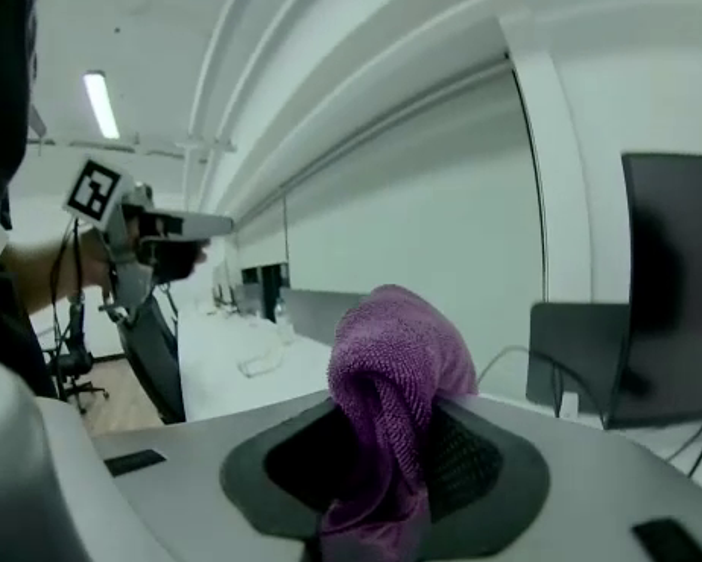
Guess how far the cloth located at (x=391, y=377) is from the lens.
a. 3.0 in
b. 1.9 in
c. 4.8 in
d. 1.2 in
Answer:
a
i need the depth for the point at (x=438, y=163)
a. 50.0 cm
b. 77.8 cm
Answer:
b
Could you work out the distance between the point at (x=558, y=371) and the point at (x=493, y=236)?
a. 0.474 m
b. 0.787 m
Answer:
a
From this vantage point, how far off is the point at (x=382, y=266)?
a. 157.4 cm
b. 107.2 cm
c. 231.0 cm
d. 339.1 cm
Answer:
b
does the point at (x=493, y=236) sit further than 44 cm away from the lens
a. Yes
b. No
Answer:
a
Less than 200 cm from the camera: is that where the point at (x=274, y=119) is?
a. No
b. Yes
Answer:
b
